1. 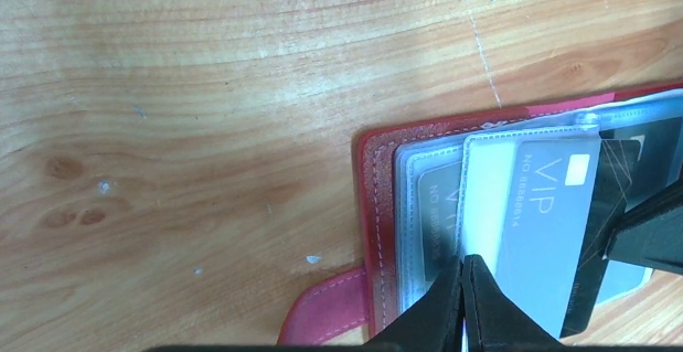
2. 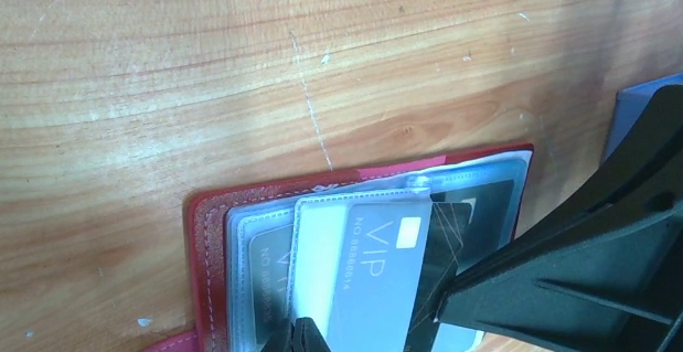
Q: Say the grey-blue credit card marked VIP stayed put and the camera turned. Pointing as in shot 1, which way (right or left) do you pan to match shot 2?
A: right
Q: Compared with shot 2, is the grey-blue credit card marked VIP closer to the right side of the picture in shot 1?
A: yes
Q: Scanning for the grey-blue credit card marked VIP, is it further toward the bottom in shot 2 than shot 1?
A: yes
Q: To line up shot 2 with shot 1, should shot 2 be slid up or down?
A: up
